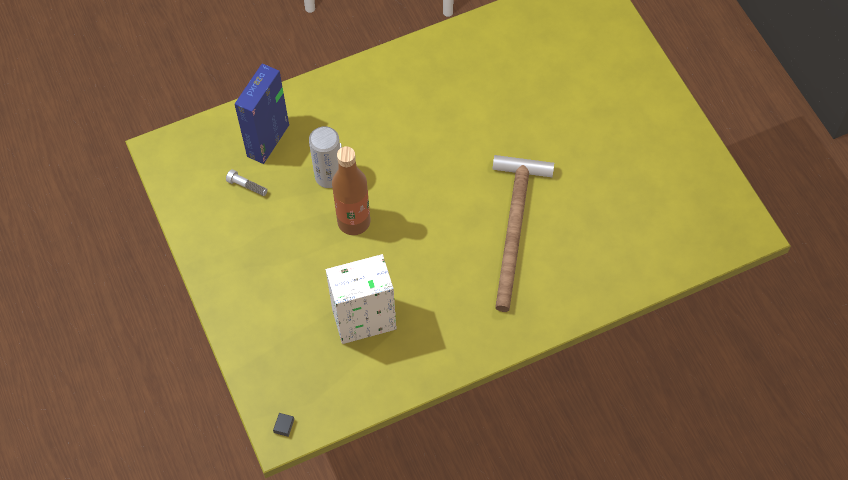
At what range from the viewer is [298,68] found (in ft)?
12.336

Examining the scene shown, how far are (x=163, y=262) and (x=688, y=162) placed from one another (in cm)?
147.9

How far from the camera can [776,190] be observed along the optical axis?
356.9cm

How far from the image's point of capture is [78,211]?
11.692 ft

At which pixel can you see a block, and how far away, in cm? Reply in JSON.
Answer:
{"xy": [283, 424], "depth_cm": 232.6}

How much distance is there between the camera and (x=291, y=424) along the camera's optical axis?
7.643ft

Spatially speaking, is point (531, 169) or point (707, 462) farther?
point (707, 462)

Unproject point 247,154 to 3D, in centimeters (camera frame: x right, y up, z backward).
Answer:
(-32.5, 15.7, -257.4)

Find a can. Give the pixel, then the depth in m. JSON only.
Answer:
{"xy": [324, 154], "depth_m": 2.443}

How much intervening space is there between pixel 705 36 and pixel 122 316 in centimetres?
171.4

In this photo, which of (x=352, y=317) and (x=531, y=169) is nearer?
(x=352, y=317)

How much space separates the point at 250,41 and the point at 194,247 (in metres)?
1.418

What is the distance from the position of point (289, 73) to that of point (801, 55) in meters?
1.346

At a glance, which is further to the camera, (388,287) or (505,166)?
(505,166)

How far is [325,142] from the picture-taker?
2440mm

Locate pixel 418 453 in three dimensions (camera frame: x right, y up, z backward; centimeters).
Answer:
(-1.3, -49.7, -325.4)

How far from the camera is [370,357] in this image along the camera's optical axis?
239.6cm

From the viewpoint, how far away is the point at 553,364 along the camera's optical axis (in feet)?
11.003

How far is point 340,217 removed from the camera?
8.081ft
